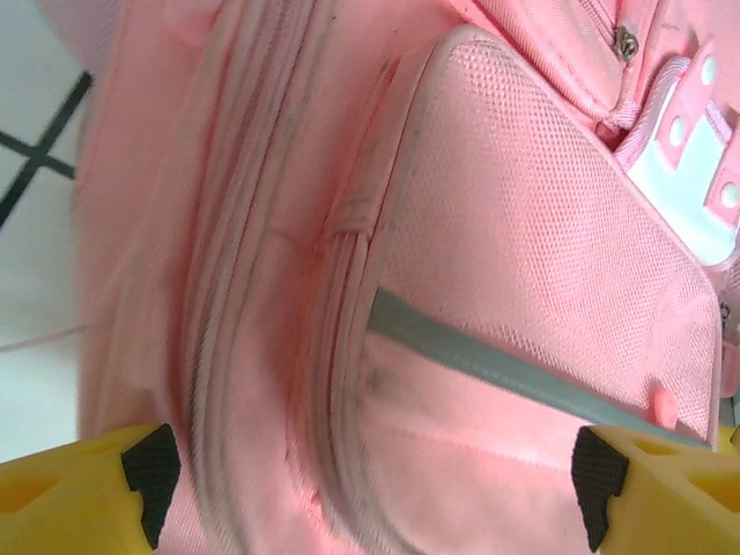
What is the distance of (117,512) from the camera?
2.89 inches

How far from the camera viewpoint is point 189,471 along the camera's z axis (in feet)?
0.35

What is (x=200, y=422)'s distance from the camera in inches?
4.14

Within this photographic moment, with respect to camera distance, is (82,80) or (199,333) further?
(82,80)

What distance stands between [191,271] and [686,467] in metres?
0.10

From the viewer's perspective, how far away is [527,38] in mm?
148

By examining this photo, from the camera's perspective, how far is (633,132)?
7.49 inches

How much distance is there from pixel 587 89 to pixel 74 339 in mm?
194

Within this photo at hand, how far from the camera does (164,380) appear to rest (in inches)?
4.16

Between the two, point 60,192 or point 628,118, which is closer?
point 60,192

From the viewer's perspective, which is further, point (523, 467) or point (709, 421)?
point (709, 421)

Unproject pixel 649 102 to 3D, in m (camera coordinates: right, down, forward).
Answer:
(0.120, -0.076, 0.193)

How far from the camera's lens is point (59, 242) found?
0.14 meters

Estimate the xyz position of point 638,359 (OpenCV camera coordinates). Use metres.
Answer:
(0.114, 0.033, 0.191)

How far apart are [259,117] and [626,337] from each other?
0.538ft

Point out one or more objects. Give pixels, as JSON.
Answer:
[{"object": "pale reflective strip", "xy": [509, 360]}]

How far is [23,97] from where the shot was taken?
0.14 metres

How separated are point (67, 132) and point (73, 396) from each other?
8.2cm
